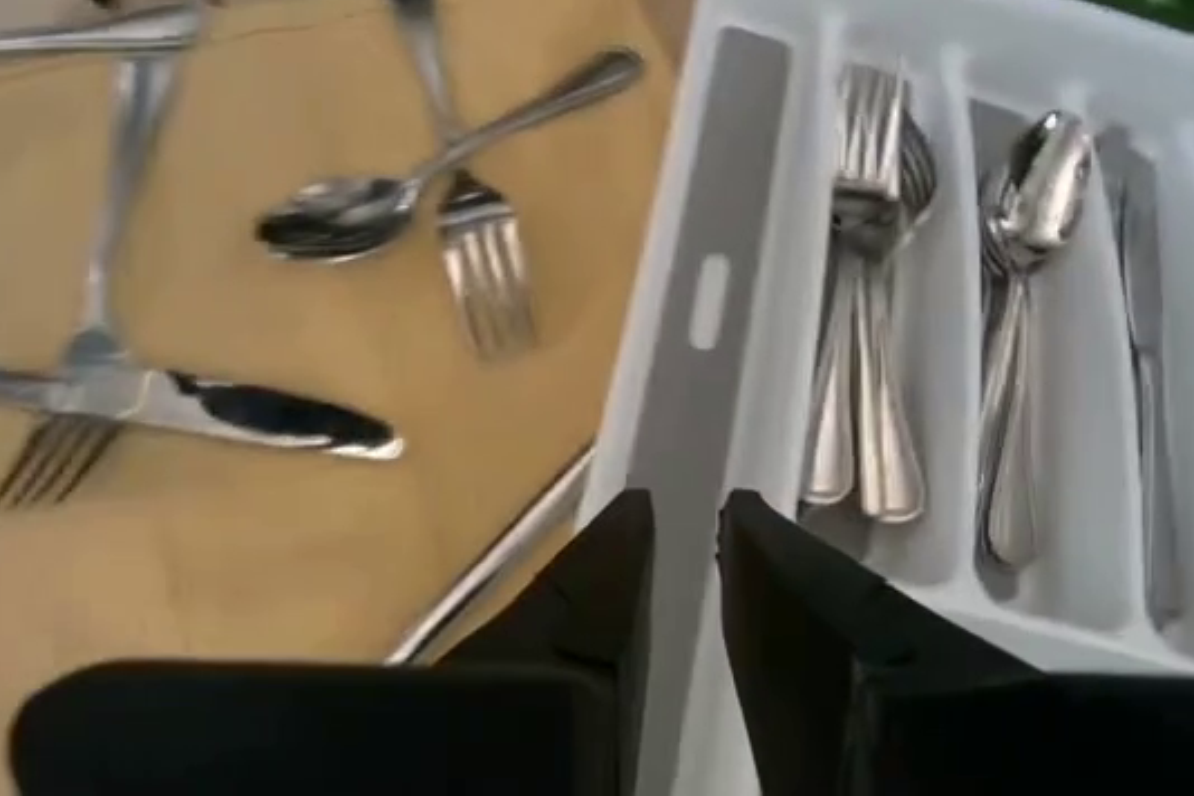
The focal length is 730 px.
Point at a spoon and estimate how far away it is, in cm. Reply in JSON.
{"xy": [1029, 195], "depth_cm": 29.1}
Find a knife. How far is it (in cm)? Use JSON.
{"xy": [1130, 173], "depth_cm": 33.5}
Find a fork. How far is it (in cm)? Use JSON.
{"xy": [484, 256], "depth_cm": 26.8}
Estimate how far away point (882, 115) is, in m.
0.298
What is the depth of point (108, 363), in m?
0.249
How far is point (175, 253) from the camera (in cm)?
26.6
